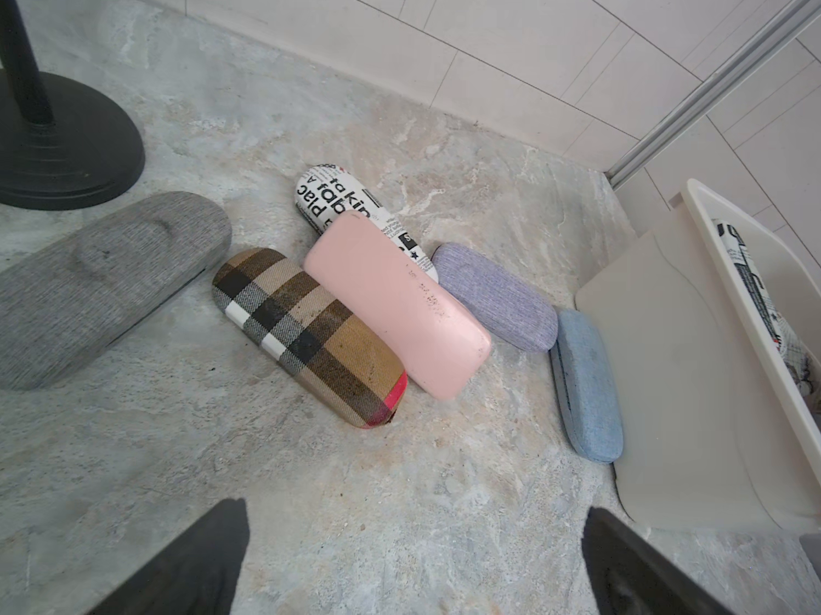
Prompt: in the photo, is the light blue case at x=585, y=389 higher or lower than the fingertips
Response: higher

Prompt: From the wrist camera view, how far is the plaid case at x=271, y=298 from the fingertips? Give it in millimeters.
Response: 202 mm

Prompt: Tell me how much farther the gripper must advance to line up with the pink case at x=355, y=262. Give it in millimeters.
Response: 215 mm

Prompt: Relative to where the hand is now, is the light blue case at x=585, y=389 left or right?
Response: right

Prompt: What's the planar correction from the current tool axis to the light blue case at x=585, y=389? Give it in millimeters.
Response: right by 168 mm, then down by 154 mm

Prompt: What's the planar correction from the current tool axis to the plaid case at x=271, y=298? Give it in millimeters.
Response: left by 104 mm, then down by 27 mm

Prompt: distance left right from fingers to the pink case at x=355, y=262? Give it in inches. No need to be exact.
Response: left by 2 in

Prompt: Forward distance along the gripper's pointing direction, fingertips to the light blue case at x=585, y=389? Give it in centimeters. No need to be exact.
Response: 23 cm

